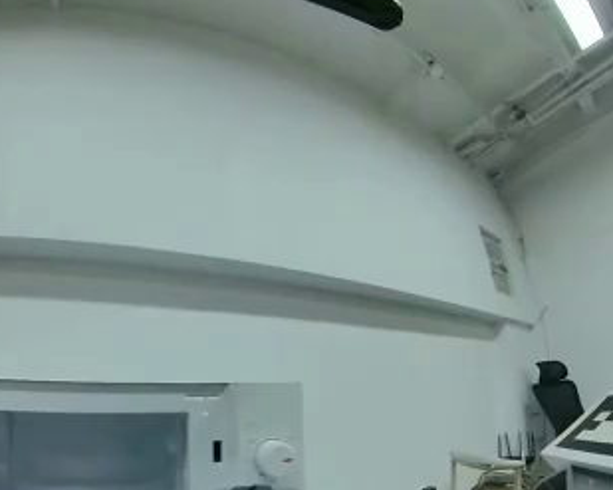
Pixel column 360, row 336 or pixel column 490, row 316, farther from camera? pixel column 490, row 316
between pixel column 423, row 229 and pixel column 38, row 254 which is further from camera pixel column 423, row 229
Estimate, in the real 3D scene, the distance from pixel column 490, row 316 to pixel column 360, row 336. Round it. 4 ft
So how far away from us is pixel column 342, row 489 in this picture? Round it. 3 ft
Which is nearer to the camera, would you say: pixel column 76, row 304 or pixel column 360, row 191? pixel column 76, row 304
